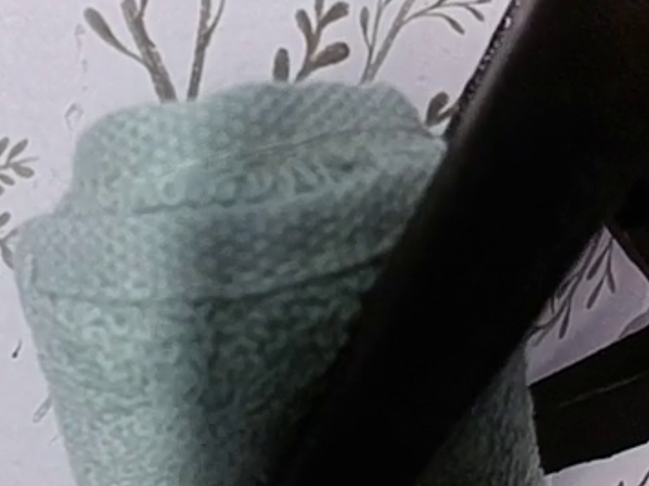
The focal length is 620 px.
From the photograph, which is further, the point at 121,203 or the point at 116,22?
the point at 116,22

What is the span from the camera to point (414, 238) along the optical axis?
41 millimetres

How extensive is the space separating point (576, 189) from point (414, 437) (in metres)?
0.023

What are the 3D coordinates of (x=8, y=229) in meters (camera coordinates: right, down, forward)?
(-0.046, -0.003, 0.083)

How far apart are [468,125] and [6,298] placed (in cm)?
7.4

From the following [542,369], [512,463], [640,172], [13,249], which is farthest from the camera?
[542,369]

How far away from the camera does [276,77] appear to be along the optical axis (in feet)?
0.311

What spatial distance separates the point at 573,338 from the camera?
0.112m

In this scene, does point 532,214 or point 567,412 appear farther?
point 567,412

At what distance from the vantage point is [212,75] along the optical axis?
0.302ft

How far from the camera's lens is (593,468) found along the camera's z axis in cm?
11.6

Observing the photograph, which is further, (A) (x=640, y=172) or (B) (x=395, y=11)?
(B) (x=395, y=11)

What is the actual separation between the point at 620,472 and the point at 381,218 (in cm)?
10.5

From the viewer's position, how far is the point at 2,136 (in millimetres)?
83

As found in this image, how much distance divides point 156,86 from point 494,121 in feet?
0.220

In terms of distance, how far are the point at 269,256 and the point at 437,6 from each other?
0.074 meters

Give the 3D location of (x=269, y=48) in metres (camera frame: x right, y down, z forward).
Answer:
(-0.009, -0.031, 0.094)

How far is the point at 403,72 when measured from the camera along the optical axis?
0.101m

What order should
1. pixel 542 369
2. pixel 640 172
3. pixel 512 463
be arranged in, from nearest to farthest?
1. pixel 640 172
2. pixel 512 463
3. pixel 542 369

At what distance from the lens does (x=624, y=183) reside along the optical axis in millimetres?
33

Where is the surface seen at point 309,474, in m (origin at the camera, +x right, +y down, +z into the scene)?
(-0.001, 0.019, 0.050)

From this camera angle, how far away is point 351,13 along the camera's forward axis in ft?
0.322
